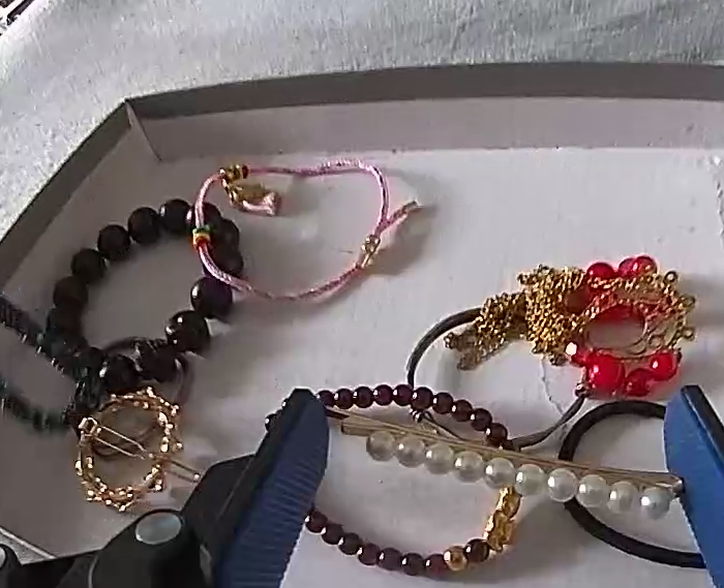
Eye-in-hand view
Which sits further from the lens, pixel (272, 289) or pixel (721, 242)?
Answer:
Pixel (272, 289) sits farther back.
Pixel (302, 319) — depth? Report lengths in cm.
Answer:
I'd say 20.3 centimeters.
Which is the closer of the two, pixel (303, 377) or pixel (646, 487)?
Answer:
It looks like pixel (646, 487) is nearer.
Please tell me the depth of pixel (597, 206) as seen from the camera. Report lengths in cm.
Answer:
19.9 centimeters from the camera.
